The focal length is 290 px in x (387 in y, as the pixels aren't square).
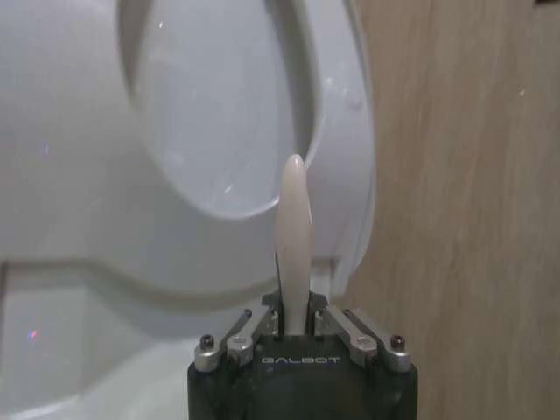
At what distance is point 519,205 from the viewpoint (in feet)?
1.52

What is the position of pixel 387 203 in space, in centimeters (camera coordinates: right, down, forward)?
(25.2, -1.9, 66.8)

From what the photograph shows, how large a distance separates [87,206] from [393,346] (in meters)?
0.22

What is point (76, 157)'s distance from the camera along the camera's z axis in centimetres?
20.0

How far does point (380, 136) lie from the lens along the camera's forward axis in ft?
2.31

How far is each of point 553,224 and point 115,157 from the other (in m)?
0.58

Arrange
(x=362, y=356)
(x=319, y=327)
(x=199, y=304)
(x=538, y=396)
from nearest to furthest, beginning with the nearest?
1. (x=362, y=356)
2. (x=319, y=327)
3. (x=199, y=304)
4. (x=538, y=396)

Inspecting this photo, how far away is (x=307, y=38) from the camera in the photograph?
0.33 meters

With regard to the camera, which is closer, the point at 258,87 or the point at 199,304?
the point at 199,304

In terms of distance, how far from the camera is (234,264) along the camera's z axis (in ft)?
0.96

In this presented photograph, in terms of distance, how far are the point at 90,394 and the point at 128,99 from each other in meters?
0.19

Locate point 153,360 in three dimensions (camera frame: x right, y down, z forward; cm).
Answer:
(-12.3, 10.7, 27.8)

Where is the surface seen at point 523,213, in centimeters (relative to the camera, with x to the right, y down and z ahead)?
(39.7, -0.1, 45.7)

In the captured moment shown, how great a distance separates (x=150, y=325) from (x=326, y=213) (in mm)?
205

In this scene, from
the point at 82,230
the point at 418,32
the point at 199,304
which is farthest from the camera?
the point at 418,32

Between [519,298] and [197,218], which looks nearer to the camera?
[197,218]

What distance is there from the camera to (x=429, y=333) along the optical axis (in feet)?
1.84

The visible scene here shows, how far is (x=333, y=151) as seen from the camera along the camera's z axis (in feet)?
1.05

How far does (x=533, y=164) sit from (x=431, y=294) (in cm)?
23.8

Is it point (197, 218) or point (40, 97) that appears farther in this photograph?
point (197, 218)

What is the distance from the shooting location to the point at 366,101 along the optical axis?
35.6cm

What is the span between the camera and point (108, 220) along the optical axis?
221 mm

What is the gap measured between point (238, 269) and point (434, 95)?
52.9cm
